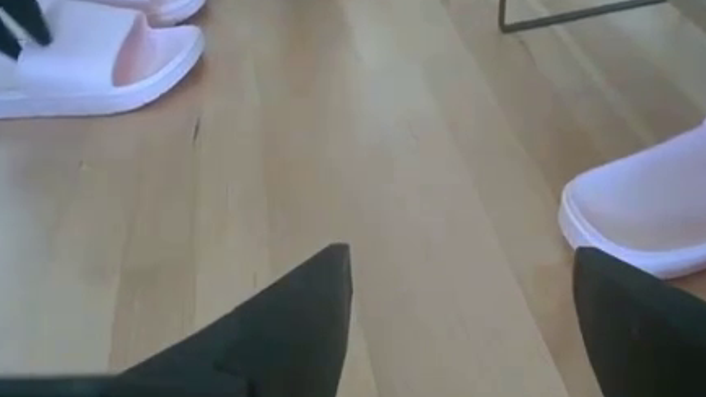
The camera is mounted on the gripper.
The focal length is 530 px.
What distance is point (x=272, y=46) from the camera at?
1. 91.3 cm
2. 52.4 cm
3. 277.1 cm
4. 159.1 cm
2
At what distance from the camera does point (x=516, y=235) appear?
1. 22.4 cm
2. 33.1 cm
2
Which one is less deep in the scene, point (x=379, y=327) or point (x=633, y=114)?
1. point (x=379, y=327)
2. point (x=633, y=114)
1
